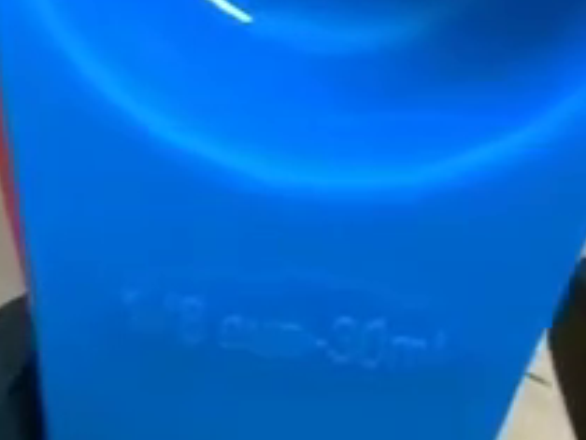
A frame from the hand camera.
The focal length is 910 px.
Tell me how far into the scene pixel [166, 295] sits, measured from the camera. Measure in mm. It's 72 millimetres away.
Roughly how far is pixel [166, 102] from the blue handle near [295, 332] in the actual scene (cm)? About 2.1 centimetres.
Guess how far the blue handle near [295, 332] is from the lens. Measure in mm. Looks like 74 millimetres.
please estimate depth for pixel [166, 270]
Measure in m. The depth is 0.071 metres.
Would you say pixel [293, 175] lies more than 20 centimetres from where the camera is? no
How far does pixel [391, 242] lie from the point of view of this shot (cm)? Roughly 7.0 centimetres.
